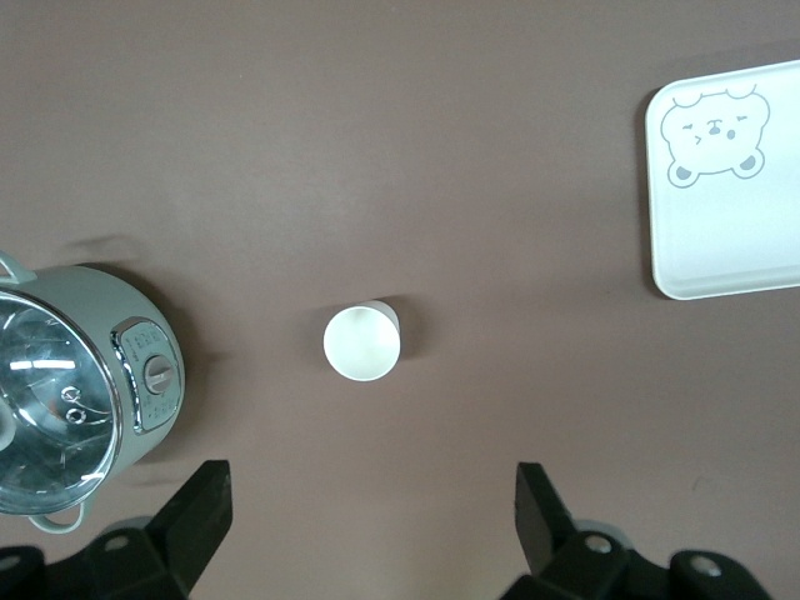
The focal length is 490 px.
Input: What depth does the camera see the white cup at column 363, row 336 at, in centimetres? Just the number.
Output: 48.1
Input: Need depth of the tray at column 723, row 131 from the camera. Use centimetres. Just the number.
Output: 48.4
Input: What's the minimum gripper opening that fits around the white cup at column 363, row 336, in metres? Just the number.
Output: 0.075
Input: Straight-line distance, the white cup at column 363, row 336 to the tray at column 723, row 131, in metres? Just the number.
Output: 0.417
